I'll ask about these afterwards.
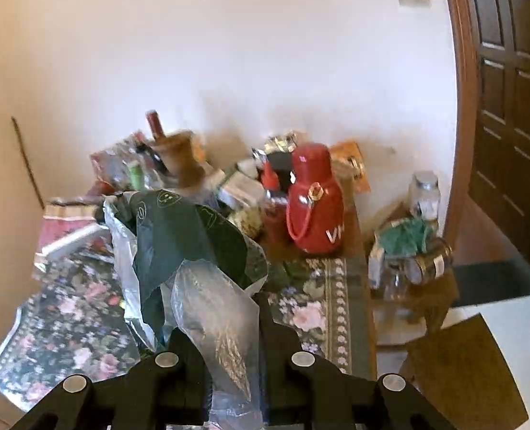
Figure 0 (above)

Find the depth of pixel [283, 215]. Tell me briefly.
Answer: Looks like 57.3cm.
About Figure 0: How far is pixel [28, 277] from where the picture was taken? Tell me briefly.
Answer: Somewhere near 90.5cm.
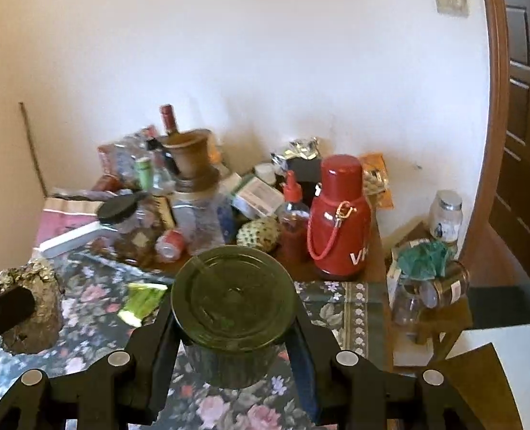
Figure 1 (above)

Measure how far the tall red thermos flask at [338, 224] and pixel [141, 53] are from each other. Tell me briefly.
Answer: roughly 68.1cm
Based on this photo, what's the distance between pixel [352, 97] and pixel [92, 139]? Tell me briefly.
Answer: 81.5cm or so.
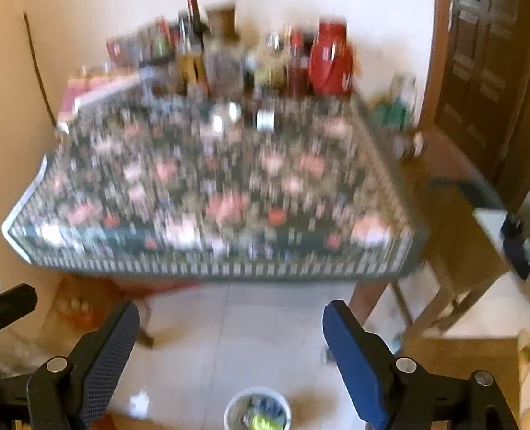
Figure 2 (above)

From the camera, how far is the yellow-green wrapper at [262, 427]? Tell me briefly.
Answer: It's about 67.1cm away.
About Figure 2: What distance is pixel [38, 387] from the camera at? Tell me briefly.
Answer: Looks like 5.1cm.
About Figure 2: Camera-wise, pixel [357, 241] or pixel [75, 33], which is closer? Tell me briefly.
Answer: Pixel [357, 241] is nearer.
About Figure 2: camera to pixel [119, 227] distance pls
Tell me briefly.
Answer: 42.1cm, roughly.
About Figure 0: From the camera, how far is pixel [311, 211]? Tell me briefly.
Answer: The camera is 48.0cm from pixel [311, 211].
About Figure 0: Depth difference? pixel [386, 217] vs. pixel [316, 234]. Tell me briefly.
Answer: About 38.7cm further away.
